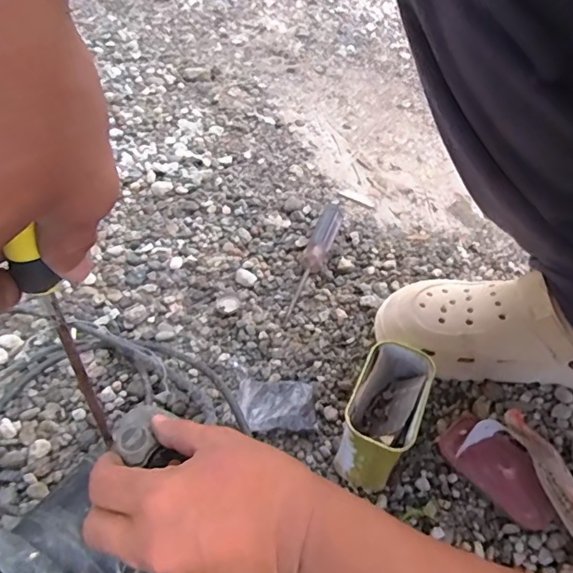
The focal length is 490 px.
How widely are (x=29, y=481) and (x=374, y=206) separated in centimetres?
53.0

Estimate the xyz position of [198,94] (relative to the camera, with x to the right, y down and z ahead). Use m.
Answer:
(-0.155, -0.338, 0.860)

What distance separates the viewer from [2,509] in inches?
14.49

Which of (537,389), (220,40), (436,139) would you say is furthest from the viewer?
(220,40)

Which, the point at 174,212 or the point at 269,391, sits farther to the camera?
the point at 174,212

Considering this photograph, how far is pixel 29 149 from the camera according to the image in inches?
5.15

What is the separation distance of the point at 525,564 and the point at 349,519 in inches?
9.20

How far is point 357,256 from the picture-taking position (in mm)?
613

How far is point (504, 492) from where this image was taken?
1.342 ft

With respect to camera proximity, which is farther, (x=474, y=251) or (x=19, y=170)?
(x=474, y=251)

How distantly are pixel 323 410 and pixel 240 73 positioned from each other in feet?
2.311

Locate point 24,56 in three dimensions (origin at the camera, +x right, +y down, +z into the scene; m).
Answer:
(-0.065, -0.057, 0.122)

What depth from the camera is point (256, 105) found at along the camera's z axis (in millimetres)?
842

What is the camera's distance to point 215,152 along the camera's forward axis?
0.742 metres

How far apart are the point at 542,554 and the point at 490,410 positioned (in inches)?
5.01

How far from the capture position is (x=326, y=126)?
2.772 feet

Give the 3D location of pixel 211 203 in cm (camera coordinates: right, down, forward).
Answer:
(-10.3, -11.4, 67.1)

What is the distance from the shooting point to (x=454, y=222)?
2.277 ft

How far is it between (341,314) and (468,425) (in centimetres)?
17.3

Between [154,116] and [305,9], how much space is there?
24.73 inches

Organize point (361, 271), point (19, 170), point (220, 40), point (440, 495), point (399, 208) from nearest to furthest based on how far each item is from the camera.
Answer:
point (19, 170), point (440, 495), point (361, 271), point (399, 208), point (220, 40)

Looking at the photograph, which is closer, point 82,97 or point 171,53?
point 82,97

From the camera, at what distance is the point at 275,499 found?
250 millimetres
